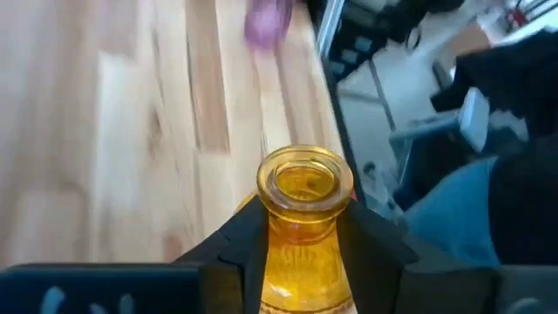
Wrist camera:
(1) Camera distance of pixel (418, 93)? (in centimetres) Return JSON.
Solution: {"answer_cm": 273.5}
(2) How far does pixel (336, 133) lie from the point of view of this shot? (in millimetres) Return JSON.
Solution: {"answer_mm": 450}
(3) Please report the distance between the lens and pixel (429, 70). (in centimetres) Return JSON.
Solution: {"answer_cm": 310.5}
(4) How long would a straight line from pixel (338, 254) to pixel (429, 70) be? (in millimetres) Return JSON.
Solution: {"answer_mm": 3567}
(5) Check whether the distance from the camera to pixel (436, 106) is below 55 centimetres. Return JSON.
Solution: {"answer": false}
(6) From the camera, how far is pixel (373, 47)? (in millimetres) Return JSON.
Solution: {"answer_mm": 643}
